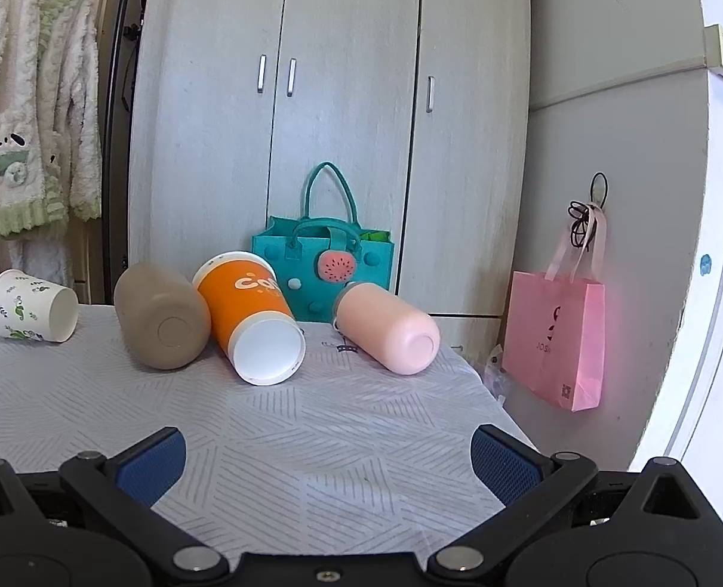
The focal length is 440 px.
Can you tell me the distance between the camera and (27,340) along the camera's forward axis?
1.136ft

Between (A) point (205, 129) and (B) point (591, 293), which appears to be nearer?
(B) point (591, 293)

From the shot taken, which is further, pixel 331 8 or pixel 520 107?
pixel 520 107

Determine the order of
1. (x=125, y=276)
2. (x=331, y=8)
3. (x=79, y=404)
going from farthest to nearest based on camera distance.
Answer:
(x=331, y=8) > (x=125, y=276) > (x=79, y=404)

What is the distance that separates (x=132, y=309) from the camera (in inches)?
12.49

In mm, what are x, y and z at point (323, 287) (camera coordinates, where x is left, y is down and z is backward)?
(81, -13, -943)

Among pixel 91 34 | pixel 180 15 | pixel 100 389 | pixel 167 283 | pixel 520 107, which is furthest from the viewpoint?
pixel 520 107

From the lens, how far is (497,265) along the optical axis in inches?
49.65

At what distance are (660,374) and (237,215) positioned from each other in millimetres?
991

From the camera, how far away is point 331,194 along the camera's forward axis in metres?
1.090

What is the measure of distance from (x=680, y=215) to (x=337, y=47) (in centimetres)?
86.5

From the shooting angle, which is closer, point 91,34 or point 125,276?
point 125,276

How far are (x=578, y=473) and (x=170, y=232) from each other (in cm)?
110.0

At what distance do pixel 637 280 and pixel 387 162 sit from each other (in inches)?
26.11

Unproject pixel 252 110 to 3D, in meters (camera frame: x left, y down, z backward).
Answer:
(0.258, -0.454, -1.002)

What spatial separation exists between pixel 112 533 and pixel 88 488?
0.037ft

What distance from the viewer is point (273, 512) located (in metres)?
0.204

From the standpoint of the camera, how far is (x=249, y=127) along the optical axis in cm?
101.2

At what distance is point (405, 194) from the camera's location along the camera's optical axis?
114.3cm

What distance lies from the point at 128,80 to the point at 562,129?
127.7 cm

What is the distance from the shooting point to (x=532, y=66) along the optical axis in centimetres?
116.5

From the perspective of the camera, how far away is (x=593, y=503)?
73 mm

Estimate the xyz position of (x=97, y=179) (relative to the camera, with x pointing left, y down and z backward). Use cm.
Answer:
(62.3, -28.6, -90.5)
